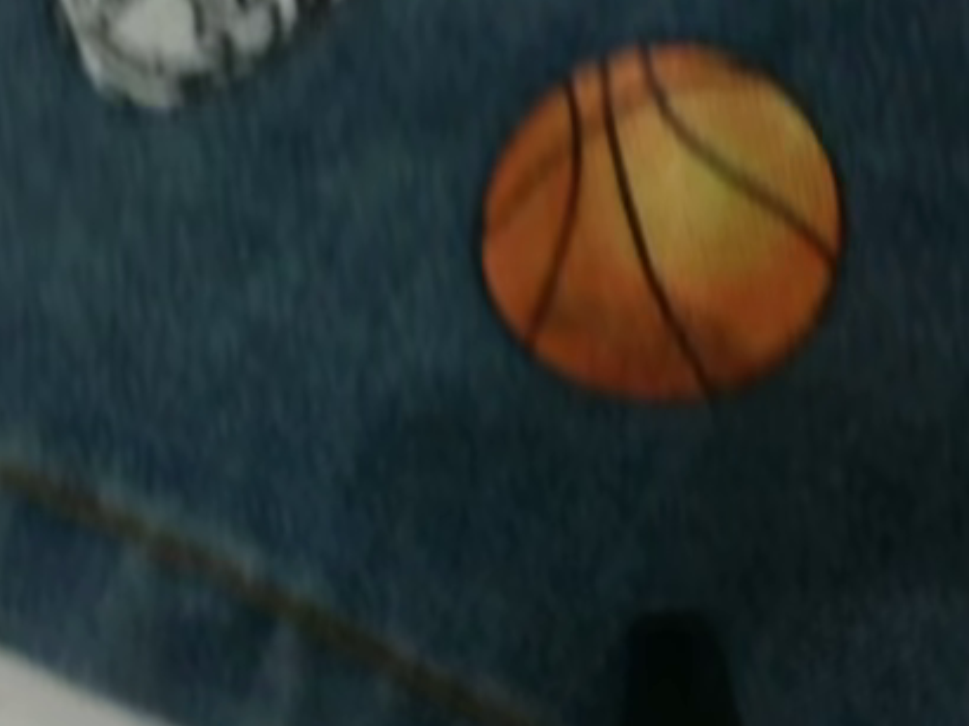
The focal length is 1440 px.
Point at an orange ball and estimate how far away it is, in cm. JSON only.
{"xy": [662, 235], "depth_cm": 10.3}
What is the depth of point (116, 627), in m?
0.11
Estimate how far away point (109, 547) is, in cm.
11.1
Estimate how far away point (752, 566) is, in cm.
11.1
